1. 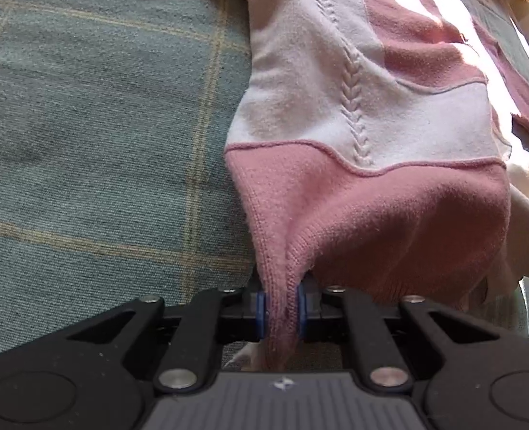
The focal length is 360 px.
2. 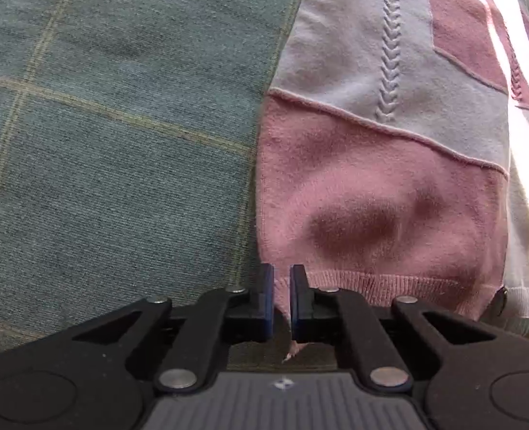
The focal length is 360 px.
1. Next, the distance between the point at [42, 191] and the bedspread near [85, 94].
About 6.3 cm.
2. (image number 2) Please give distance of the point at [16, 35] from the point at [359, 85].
The distance is about 25.4 cm.
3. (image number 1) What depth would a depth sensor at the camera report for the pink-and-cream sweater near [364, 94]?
Roughly 24.9 cm from the viewpoint.
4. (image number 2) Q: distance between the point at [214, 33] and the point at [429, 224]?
They're about 23.0 cm apart.
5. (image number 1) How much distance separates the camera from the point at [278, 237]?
That's 13.7 cm.
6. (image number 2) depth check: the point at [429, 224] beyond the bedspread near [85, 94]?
yes
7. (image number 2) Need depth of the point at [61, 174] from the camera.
18.5 cm or so.
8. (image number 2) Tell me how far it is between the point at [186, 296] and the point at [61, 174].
It's about 10.4 cm.
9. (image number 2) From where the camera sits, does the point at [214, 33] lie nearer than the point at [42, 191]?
no
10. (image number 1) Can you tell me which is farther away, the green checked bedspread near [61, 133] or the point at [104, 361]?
The green checked bedspread near [61, 133] is further.
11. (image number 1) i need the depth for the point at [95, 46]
Somewhere near 19.6 cm.
